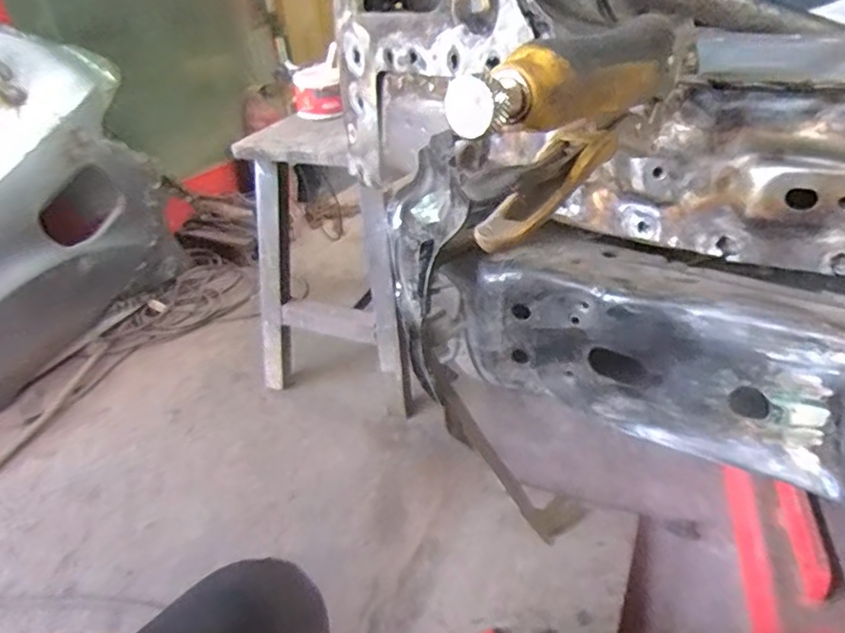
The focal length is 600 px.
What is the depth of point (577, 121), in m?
0.226
